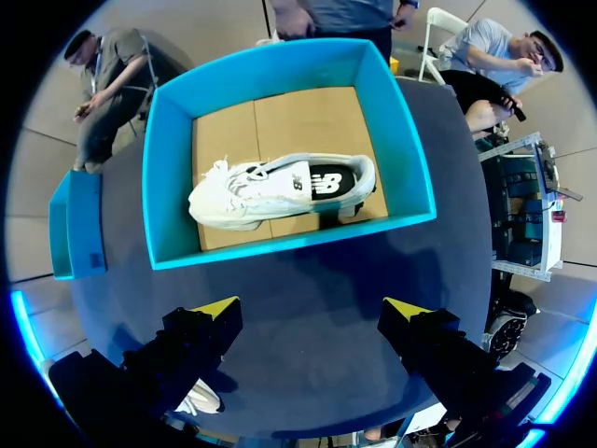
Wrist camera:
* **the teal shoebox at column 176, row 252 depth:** 255 millimetres
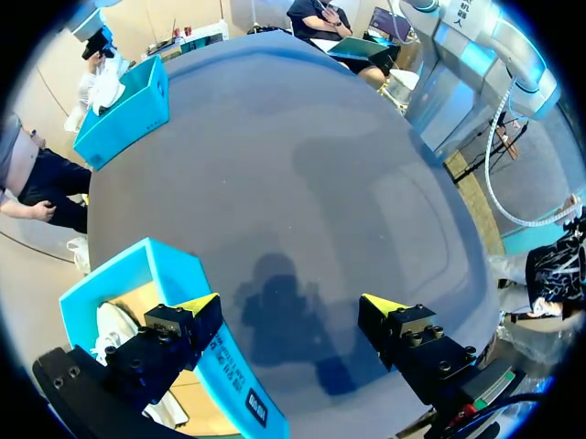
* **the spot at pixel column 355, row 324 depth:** 286 millimetres
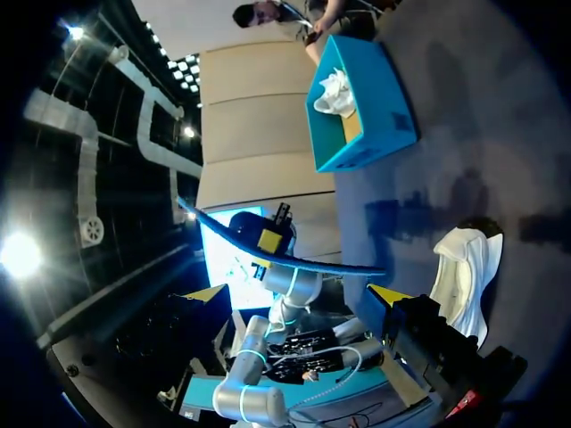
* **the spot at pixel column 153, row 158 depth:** 3379 millimetres
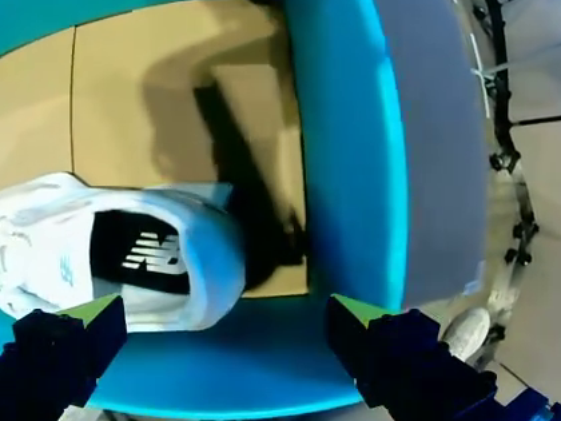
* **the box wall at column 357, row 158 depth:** 137 millimetres
